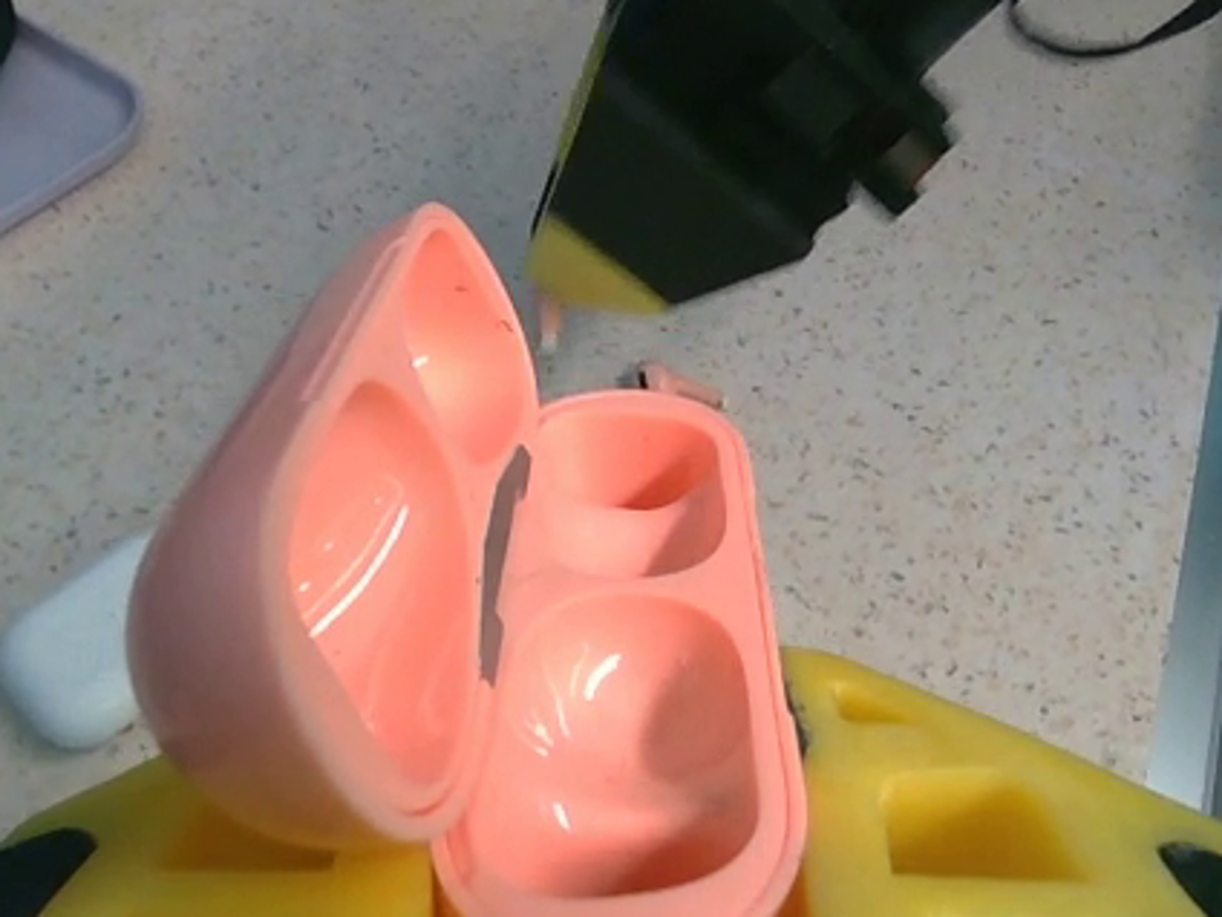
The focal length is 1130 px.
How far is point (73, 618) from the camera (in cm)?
29.9
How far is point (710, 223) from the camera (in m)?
0.23
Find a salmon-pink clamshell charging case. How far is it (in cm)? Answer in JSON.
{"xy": [390, 641], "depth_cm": 6.5}
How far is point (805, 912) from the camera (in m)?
0.06
